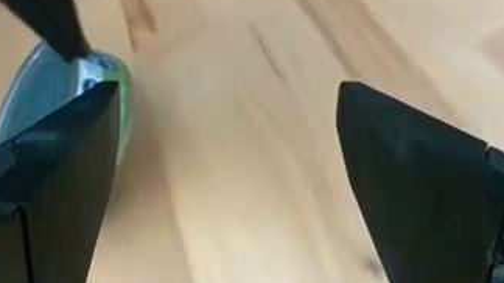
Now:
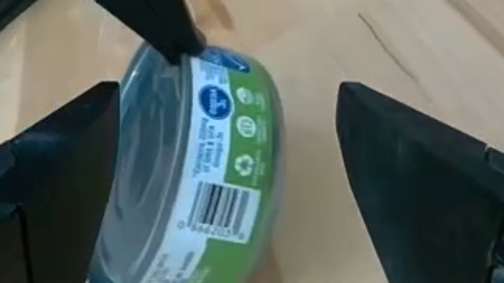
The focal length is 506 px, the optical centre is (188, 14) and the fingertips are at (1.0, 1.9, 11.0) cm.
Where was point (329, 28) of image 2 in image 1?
[228, 36]
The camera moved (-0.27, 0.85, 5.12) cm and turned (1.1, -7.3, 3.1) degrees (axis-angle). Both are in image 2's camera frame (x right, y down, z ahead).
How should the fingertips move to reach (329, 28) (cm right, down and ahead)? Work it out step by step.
In image 1: (228, 36)
Lens distortion: small
With the camera's turn undone = (228, 36) rotated by (-1.1, 7.3, -3.1) degrees = (295, 42)
Parallax in x = 295 − 329 = -34 px
Pixels from centre = 295 − 188 = 107 px
Depth = (focal length × move right − pixels from centre × move ahead) / parallax = (506 × (-0.27) − 107 × 5.12) / (-34) = (-136.62 − 547.84) / (-34) = -684.46 / (-34) = 20.1 cm
Right of the camera = (x − centre x) × depth / focal length = (329 − 188) × 20.1 / 506 = 5.6 cm
Down from the camera = (y − centre y) × depth / focal length = (28 − 14) × 20.1 / 506 = 0.6 cm
From the fingertips = (right, down, depth) − fingertips = (5.6, 0.6, 20.1) − (1.0, 1.9, 11.0) = (4.6, -1.3, 9.1) cm
If I closed now, would that point be between the fingertips? no
